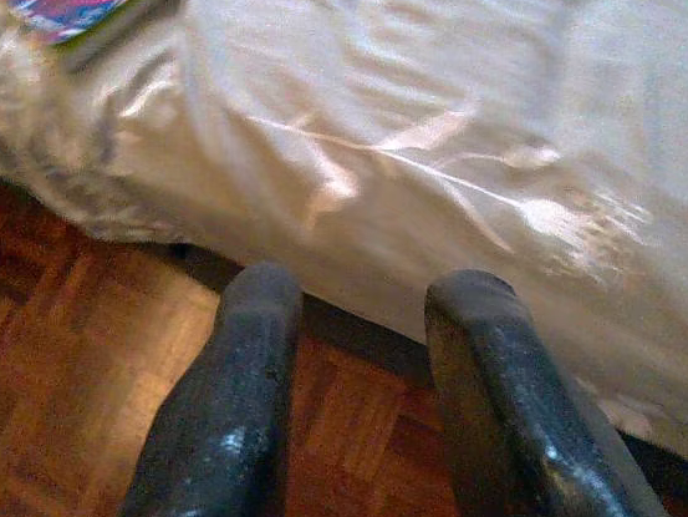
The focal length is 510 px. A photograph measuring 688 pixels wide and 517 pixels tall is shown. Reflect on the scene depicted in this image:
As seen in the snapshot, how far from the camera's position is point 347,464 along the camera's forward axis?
68.5 centimetres

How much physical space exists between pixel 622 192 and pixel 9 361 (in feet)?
3.054

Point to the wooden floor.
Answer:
[39,378]

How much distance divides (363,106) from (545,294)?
162 mm

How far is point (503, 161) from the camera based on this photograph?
0.302 m

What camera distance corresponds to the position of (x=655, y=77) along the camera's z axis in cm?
30.3

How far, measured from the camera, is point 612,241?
279mm

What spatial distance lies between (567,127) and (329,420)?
528 mm

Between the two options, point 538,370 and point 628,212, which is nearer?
point 538,370

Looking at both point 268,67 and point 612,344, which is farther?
point 268,67

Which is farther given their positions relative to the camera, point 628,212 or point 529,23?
point 529,23

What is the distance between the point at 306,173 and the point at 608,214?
0.594 ft

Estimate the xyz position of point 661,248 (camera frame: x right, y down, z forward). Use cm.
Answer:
(17.1, -0.5, 27.3)

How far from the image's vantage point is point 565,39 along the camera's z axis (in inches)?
12.62

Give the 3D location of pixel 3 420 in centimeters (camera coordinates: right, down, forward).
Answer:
(-57.1, 27.1, 81.1)

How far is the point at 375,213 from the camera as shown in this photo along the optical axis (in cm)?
31.8

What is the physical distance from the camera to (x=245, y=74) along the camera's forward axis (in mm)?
348

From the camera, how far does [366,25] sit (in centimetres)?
34.5
